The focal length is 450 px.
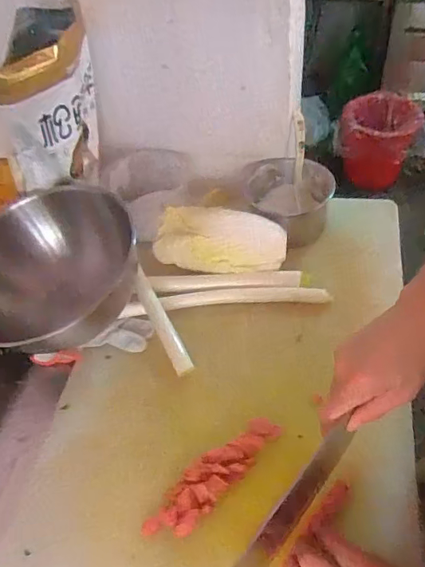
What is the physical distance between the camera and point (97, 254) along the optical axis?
646 mm

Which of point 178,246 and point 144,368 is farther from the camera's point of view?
point 178,246

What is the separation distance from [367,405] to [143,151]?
565 millimetres

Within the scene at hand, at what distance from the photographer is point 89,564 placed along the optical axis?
41.7cm

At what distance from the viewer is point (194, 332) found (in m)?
0.594

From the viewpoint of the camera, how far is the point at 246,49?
0.650 m

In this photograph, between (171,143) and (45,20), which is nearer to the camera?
(45,20)

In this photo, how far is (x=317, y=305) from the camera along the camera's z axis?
1.944ft

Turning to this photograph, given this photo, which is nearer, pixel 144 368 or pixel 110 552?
pixel 110 552

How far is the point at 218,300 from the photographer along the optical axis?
0.621 metres

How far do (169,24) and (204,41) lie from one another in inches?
1.85

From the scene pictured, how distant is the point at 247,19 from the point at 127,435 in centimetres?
53.5

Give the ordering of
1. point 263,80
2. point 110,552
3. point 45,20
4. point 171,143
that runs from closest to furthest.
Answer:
point 110,552 → point 45,20 → point 263,80 → point 171,143

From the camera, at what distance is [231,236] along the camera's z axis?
0.628 meters

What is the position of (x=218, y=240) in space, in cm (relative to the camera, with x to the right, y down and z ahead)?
(1.0, -5.5, 63.2)

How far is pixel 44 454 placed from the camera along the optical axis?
20.02 inches

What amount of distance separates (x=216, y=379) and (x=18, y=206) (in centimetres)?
34.1

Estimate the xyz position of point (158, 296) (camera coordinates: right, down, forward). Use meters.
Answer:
(-0.072, 0.021, 0.630)

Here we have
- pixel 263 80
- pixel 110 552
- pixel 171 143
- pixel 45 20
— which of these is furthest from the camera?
pixel 171 143

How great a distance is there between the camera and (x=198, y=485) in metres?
0.443

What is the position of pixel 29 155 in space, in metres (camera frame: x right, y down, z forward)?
(-0.229, -0.156, 0.627)

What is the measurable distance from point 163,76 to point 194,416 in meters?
0.472

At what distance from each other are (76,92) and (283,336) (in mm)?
388
